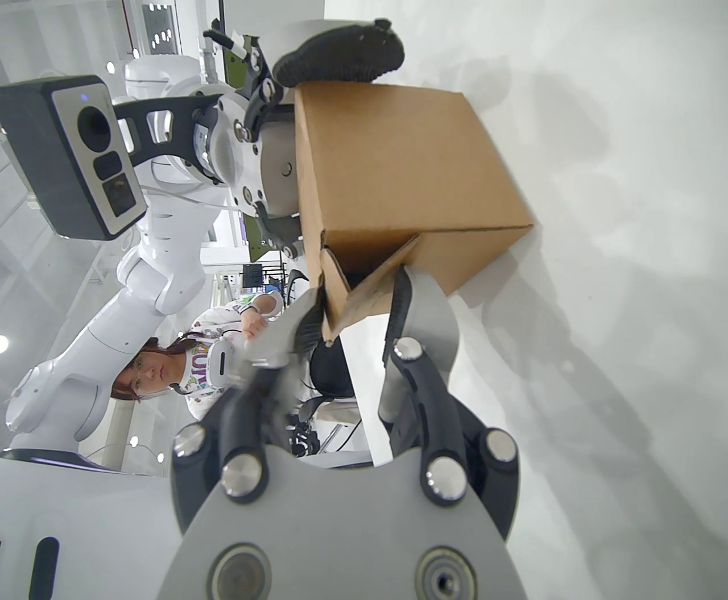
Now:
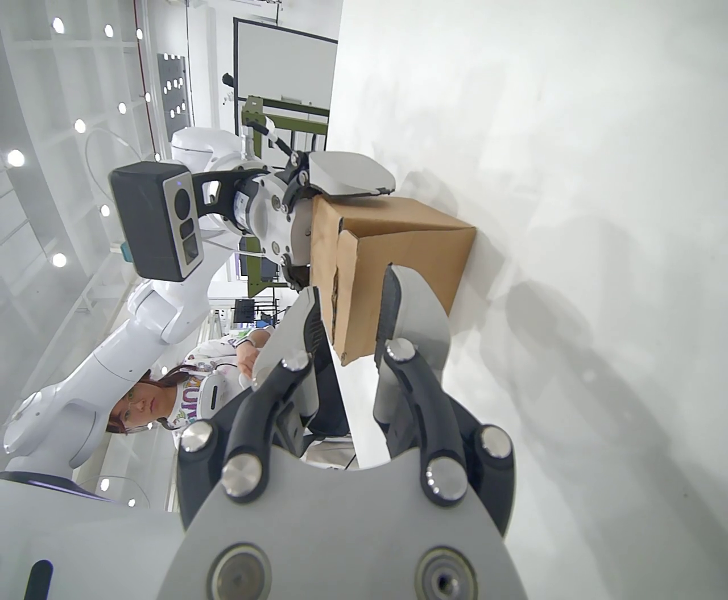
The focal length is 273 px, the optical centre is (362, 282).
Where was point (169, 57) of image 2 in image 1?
[155, 7]
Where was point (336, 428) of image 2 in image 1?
[344, 390]
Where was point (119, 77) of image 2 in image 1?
[104, 34]
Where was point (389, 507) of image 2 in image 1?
on the gripper
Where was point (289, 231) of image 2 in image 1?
[259, 168]
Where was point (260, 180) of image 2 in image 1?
[219, 103]
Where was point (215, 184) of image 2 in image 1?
[166, 116]
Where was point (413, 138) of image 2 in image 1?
[424, 40]
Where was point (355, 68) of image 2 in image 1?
out of view
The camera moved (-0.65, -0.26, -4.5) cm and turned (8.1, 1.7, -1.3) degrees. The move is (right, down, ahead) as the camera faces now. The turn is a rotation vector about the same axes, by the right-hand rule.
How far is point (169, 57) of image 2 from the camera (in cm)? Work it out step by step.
Match in image 1: (155, 7)
Lens distortion: too large to triangulate
Depth by eye ≈ 433.4 cm
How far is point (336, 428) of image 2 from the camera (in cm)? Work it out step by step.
Match in image 1: (344, 390)
Lens distortion: small
Without the rotation = (344, 390) rotated by (-8.1, -1.7, 1.3) degrees = (331, 437)
Shift in y = 437 - 428 = 9 px, too small to triangulate
Depth by eye ≈ 84.9 cm
